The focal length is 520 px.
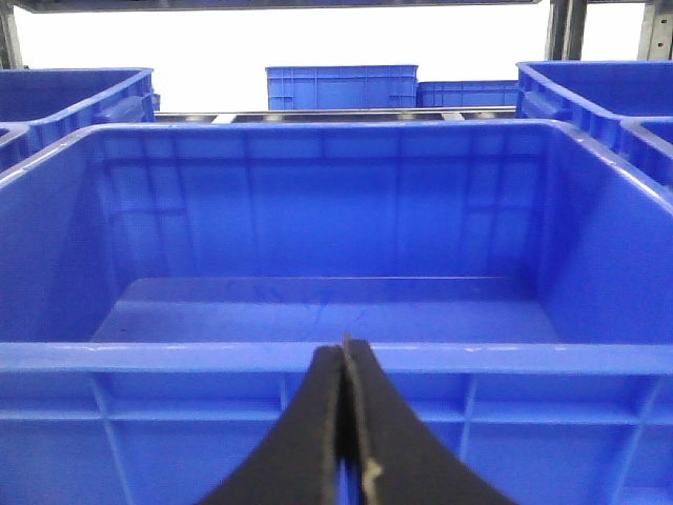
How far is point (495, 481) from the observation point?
0.713ft

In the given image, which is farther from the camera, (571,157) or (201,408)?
(571,157)

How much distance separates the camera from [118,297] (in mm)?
503

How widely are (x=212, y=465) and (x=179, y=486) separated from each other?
0.021 m

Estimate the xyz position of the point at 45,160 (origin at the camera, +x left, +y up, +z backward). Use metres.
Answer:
(0.219, 0.061, -0.398)

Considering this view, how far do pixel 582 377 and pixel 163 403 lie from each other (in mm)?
156

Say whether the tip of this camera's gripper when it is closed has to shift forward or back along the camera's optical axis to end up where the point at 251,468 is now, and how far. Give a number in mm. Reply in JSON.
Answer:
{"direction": "back", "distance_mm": 47}

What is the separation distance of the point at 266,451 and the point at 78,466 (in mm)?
185

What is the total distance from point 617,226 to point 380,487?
0.337 meters

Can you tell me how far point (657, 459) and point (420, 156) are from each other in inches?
12.34

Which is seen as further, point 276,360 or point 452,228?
point 452,228

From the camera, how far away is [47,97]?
2.585 ft

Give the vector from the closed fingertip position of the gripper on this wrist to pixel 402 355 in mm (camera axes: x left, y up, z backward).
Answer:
(-22, -9, -71)

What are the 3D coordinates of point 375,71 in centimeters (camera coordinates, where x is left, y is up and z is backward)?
(-12.3, 48.8, -149.7)

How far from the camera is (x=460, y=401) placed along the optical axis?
0.195 meters

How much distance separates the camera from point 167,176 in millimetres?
484

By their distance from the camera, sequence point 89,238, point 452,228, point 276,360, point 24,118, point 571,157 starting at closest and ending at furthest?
point 276,360 → point 571,157 → point 89,238 → point 452,228 → point 24,118

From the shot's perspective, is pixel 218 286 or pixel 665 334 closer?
pixel 665 334

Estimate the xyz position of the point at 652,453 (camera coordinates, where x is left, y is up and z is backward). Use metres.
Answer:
(-0.127, -0.085, -0.207)

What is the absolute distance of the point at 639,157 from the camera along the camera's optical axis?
41.7 cm

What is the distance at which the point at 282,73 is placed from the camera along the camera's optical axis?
1497mm

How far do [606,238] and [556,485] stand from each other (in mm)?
199

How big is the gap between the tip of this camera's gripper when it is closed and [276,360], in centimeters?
7.2

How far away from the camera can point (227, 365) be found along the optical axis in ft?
0.599

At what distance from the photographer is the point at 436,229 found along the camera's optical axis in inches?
19.86

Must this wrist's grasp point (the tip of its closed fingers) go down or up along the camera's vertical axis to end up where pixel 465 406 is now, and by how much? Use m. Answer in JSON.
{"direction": "down", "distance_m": 0.030}

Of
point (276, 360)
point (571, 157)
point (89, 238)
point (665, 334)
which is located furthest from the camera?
point (89, 238)
